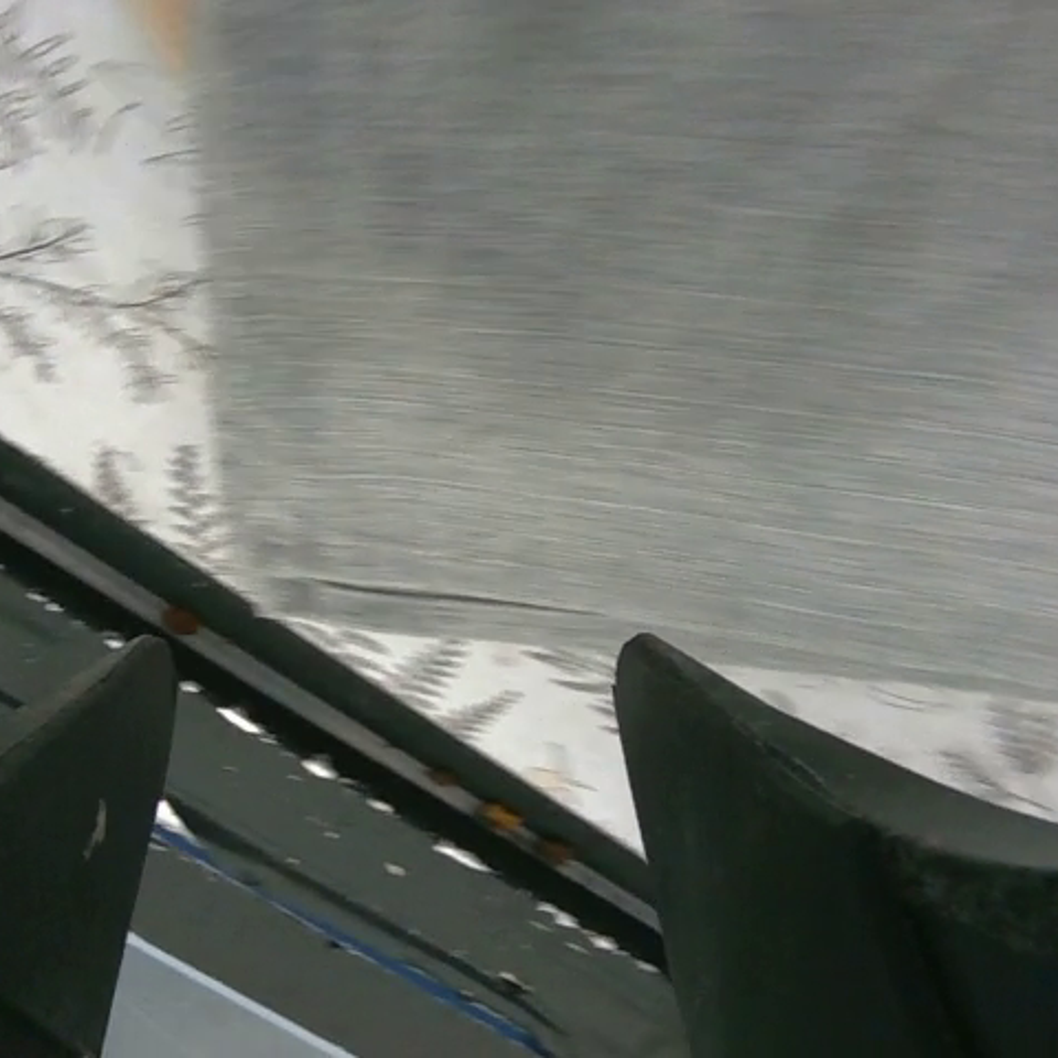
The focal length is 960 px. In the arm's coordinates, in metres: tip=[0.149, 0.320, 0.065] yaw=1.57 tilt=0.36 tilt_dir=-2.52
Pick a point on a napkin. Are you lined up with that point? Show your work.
Napkin: at (779, 331)
Going straight down, the gripper lands at: (458, 471)
Error right in the image ~ 0.057 m
Error up in the image ~ 0.035 m
Image right, in the arm's axes = (cos(yaw), sin(yaw)) = (cos(1.57), sin(1.57)) = (0.001, 1.000)
Image up, in the arm's axes = (-sin(yaw), cos(yaw)) = (-1.000, 0.001)
Move = error right * image right + error up * image up = 0.057 * (0.001, 1.000) + 0.035 * (-1.000, 0.001) = (-0.035, 0.057) m
Target = tip + move = (0.149, 0.320) + (-0.035, 0.057) = (0.114, 0.377) m
Distance to move = sqrt((-0.035)**2 + 0.057**2) = 0.067 m
Lined up (within 0.02 m)? 0.067 >= 0.02, so no
